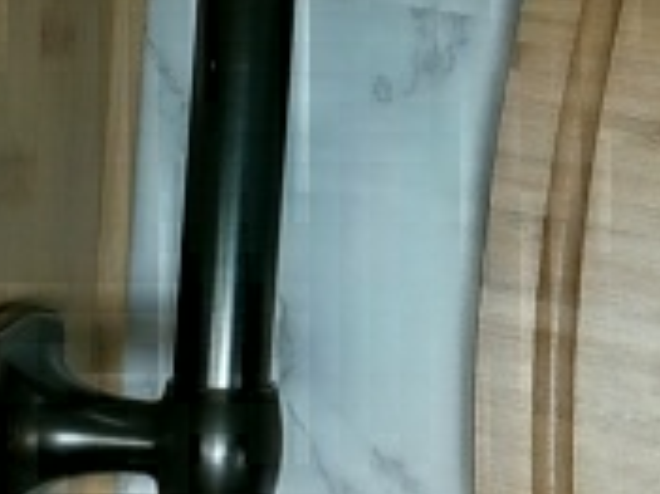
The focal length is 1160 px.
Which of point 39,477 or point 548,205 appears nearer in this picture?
point 39,477

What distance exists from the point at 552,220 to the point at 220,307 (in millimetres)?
106

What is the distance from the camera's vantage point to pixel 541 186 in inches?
12.20

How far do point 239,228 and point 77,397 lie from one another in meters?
0.053

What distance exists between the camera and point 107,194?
1.029ft

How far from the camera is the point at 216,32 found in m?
0.244

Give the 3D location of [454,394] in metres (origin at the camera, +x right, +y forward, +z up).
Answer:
(0.035, 0.332, -0.041)

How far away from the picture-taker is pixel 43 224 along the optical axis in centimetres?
27.2

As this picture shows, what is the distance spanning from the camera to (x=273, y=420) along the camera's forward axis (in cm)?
25.1

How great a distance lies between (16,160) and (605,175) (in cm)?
15.1

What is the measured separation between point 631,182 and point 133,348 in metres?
0.144

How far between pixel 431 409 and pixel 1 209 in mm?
141

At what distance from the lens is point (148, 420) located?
0.252 m

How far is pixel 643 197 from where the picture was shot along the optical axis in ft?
1.008

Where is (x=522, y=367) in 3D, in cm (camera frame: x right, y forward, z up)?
(5.0, 31.3, -3.2)

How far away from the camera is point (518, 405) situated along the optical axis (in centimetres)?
31.4

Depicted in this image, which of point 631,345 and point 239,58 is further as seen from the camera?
point 631,345

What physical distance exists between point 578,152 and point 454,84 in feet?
0.133

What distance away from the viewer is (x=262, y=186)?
247 mm

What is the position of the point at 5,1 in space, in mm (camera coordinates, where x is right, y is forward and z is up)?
(-68, 239, 52)
